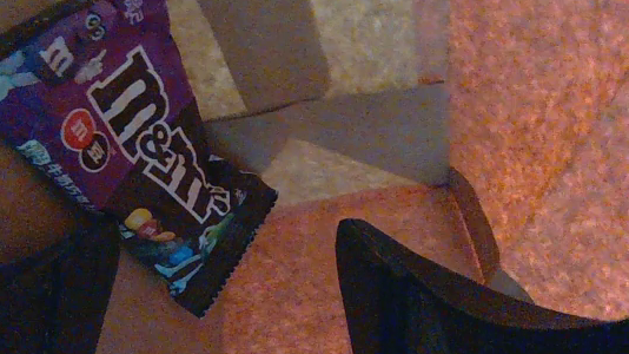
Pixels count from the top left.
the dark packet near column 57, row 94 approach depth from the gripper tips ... 1cm
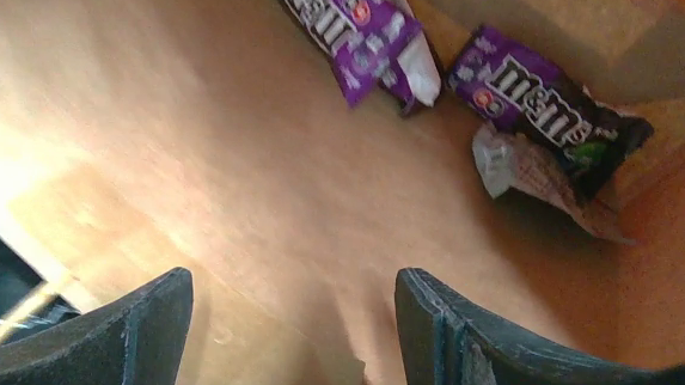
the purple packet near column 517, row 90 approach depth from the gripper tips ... 16cm
